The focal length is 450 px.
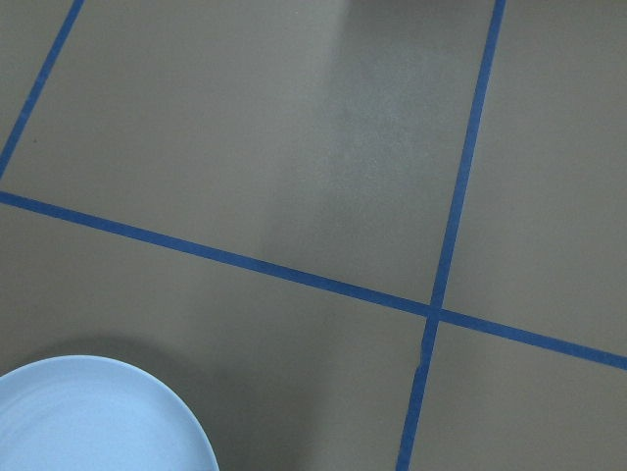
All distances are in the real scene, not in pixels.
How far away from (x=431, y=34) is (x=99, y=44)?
31.8 cm

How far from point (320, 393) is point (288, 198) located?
0.540ft

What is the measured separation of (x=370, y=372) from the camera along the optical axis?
14.35 inches

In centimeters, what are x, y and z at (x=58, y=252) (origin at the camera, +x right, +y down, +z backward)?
(-21.9, 1.6, -38.7)

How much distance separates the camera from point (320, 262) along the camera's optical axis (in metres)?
0.38

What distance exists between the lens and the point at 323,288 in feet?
1.25

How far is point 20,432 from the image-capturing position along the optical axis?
13.83 inches

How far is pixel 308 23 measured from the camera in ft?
1.43

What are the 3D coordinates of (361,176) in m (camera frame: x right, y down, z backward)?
(0.041, -0.051, -0.401)

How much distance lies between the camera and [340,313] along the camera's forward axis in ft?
1.23

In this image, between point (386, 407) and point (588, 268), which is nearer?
point (386, 407)

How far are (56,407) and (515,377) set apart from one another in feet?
1.20

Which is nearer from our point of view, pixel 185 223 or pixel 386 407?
pixel 386 407

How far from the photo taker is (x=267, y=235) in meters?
0.39

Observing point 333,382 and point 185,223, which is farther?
point 185,223

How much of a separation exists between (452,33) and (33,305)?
1.468ft

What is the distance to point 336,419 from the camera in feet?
1.17

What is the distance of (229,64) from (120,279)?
8.63 inches

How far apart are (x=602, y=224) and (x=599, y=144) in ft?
0.24

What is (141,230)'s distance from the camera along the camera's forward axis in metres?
0.39

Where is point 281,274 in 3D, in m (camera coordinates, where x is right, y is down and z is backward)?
(-0.028, 0.034, -0.382)
